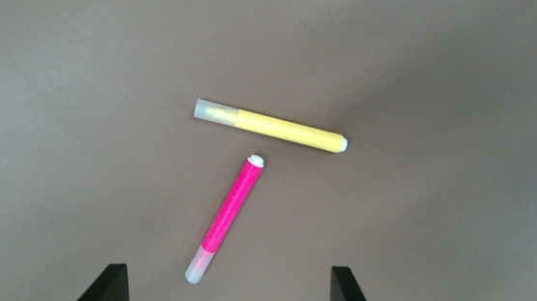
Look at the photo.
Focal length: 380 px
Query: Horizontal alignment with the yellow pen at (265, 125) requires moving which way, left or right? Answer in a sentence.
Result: Relative to my fingers, the yellow pen at (265, 125) is on my right.
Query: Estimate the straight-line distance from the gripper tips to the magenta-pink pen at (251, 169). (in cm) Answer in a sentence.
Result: The distance separating the magenta-pink pen at (251, 169) from the fingertips is 16.8 centimeters.
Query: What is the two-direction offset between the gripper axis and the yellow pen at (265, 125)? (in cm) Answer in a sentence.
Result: To line the gripper up with the yellow pen at (265, 125) in its own frame, it should move 1.9 centimeters right and 5.5 centimeters up.
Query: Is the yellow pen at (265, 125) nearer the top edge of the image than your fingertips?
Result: Yes.
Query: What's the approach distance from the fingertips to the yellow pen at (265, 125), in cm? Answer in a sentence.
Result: Along the tool axis, the yellow pen at (265, 125) sits beyond the tool tip by 16.2 centimeters.
